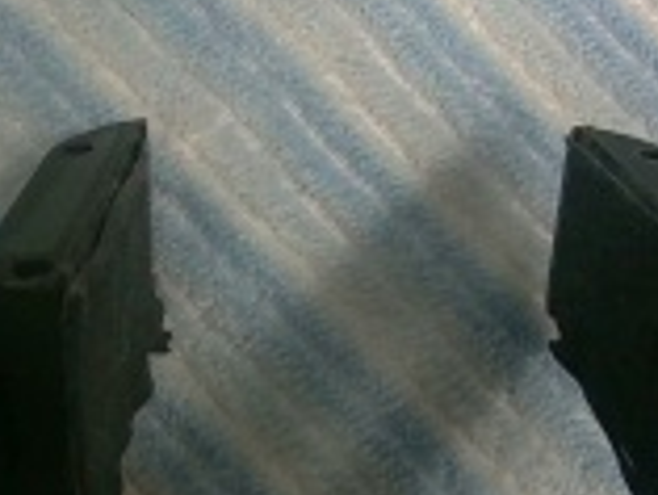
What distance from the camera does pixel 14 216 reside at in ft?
0.263

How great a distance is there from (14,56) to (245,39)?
1.22 inches

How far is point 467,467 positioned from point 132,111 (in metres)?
0.066

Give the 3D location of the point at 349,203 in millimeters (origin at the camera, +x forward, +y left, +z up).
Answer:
(125, -3, 6)

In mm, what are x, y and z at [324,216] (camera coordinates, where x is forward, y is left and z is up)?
(125, 1, 4)

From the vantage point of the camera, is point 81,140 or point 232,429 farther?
point 232,429

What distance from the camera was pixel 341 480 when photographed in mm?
124

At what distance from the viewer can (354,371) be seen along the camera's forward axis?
4.93 inches

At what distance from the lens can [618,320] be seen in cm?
9.0

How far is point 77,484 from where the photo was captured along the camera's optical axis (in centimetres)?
7.6

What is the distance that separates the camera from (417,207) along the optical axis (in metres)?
0.127

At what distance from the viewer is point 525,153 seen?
0.427ft

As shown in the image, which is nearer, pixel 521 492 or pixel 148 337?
pixel 148 337

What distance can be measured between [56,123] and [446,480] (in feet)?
0.232

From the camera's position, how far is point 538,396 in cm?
12.8

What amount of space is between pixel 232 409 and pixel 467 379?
32 mm

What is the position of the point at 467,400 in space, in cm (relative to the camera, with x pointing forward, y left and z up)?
(12.8, -1.9, -2.1)

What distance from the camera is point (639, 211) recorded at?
3.40 inches

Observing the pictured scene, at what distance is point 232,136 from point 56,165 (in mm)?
37

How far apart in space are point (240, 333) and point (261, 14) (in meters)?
0.044
